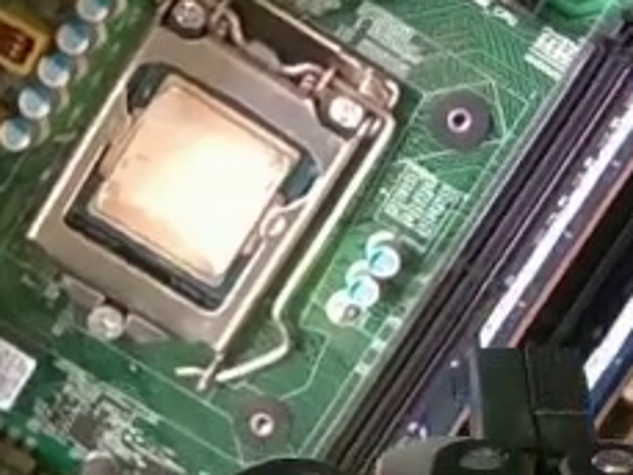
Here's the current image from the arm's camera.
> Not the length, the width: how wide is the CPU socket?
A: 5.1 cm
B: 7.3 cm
A
